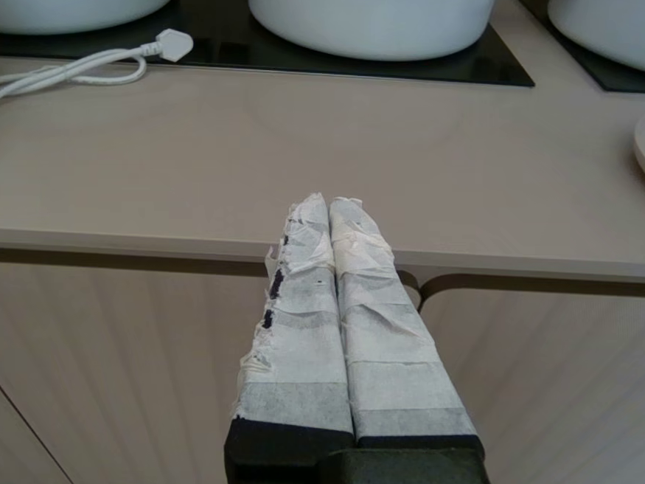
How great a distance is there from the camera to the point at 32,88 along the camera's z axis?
46.3 cm

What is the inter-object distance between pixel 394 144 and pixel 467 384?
0.247 m

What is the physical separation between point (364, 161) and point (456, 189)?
8.2cm

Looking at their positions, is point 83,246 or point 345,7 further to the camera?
point 345,7

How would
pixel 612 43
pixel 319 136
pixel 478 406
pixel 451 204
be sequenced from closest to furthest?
pixel 451 204 → pixel 319 136 → pixel 478 406 → pixel 612 43

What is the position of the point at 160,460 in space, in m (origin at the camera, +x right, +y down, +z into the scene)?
(-0.216, 0.291, 0.628)

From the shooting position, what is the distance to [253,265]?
372 millimetres

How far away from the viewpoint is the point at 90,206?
0.361 metres

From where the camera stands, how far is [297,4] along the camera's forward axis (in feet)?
1.791

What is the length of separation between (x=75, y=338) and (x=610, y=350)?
484mm

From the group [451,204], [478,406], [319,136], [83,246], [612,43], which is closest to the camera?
[83,246]

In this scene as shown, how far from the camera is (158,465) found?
2.102 ft

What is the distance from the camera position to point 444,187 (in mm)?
418

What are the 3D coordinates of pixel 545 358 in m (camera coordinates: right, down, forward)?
(0.204, 0.108, 0.458)

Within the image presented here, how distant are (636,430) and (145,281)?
55.8cm

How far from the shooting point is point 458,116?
1.659ft

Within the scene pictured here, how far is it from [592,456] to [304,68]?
1.917ft

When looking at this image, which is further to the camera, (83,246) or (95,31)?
(95,31)

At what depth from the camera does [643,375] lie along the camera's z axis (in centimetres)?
48.1

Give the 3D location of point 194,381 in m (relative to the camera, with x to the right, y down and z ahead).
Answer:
(-0.129, 0.141, 0.482)

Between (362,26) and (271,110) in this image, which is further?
(362,26)

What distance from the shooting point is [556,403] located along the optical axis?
518 mm

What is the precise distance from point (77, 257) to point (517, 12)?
70.1cm
